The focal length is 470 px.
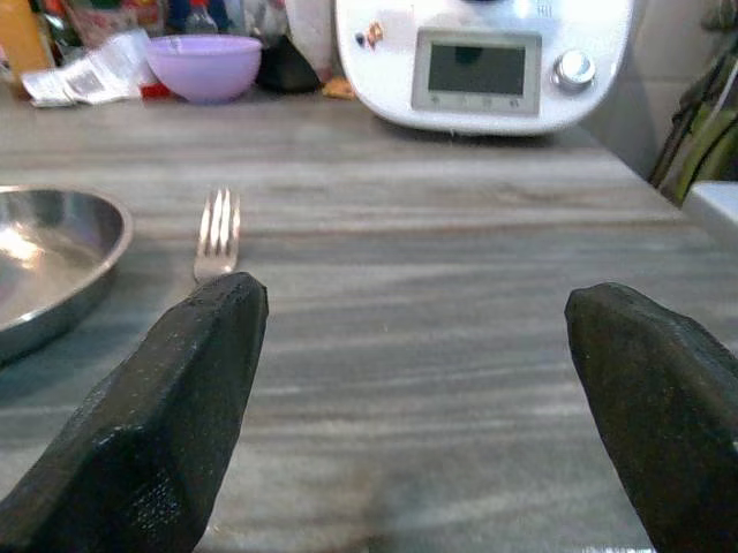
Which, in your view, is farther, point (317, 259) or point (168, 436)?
point (317, 259)

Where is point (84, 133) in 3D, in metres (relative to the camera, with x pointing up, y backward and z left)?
(0.138, -0.469, 0.287)

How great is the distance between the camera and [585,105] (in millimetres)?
429

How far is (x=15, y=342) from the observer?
7.16 inches

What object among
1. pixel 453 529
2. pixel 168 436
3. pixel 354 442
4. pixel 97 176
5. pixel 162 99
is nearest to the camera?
pixel 168 436

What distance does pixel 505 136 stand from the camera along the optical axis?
18.73 inches

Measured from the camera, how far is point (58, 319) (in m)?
0.19

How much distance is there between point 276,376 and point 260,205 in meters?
0.17

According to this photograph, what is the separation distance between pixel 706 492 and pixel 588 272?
226 millimetres

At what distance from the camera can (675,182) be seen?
66.3 centimetres

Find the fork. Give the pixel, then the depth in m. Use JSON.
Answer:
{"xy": [218, 230], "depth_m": 0.295}

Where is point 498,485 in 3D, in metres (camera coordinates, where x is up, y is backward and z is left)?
(-0.073, -0.157, -0.044)

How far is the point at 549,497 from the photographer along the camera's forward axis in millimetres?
154

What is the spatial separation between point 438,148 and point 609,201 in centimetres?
16.2

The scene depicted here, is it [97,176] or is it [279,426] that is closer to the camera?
[279,426]

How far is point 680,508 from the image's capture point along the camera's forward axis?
0.07 m

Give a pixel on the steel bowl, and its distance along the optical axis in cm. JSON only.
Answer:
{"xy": [45, 260], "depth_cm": 24.8}

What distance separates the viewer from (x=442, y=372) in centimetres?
19.9

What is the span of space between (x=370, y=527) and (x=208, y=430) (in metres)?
0.10
